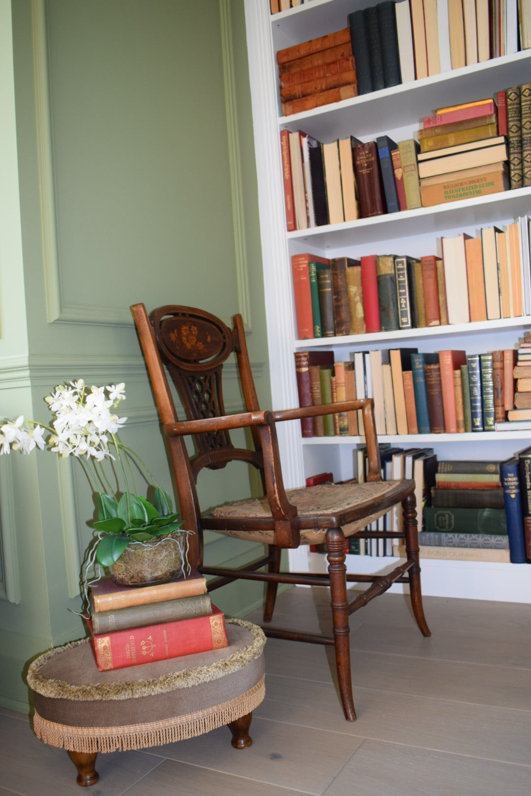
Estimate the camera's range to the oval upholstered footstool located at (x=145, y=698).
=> 1.55 m.
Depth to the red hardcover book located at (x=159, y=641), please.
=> 1.62 m.
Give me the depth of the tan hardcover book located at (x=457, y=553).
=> 2.27 m.
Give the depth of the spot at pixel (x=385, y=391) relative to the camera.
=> 2.34 m.
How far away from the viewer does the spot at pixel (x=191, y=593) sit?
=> 1.67 m.
